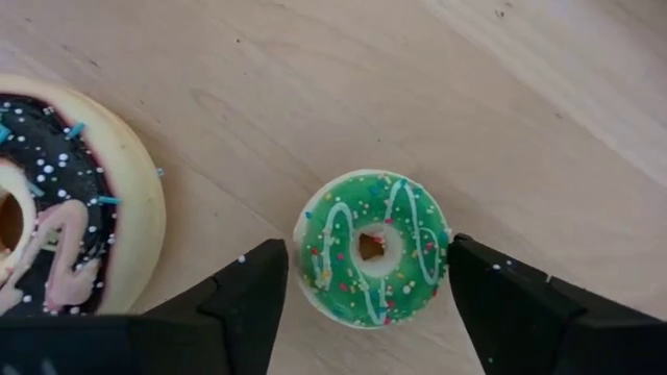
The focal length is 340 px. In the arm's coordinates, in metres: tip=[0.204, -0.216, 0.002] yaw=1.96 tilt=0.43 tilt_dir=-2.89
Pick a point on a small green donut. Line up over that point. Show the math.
Small green donut: at (371, 230)
Spot straight below the gripper: (369, 248)
Gap right in the image ≈ 0.000 m
Gap up in the image ≈ 0.006 m
Image right, in the arm's axes = (cos(yaw), sin(yaw)) = (cos(1.96), sin(1.96)) = (-0.379, 0.925)
Image up, in the arm's axes = (-sin(yaw), cos(yaw)) = (-0.925, -0.379)
Move = gap right · image right + gap up · image up = 0.000 · (-0.379, 0.925) + 0.006 · (-0.925, -0.379) = (-0.006, -0.002) m
New position = tip + move = (0.204, -0.216) + (-0.006, -0.002) = (0.198, -0.218) m
Length of the move = √((-0.006)² + (-0.002)²) = 0.006 m
Lined up before moving (within 0.02 m)? 0.006 < 0.02, so yes
